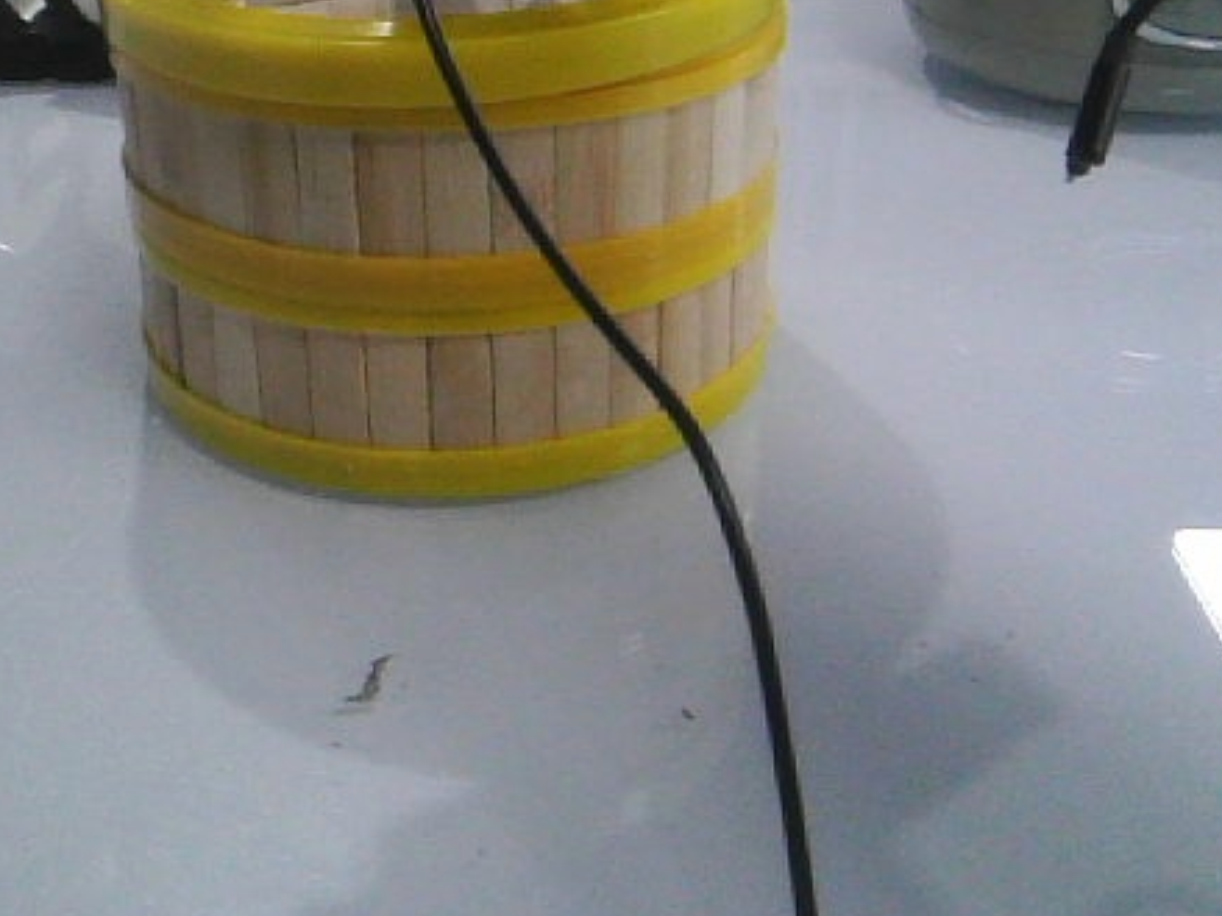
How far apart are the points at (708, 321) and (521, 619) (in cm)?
11.1
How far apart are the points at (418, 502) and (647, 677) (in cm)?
9.4
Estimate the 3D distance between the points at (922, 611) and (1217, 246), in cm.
29.2
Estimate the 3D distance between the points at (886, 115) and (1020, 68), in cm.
7.1
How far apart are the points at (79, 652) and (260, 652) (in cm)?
4.6
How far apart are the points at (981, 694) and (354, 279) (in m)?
0.191
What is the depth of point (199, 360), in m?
0.417
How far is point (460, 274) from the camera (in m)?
0.373
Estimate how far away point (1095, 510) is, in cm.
40.2
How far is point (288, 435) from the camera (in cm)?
40.1
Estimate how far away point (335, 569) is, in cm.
37.8
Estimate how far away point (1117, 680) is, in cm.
33.5
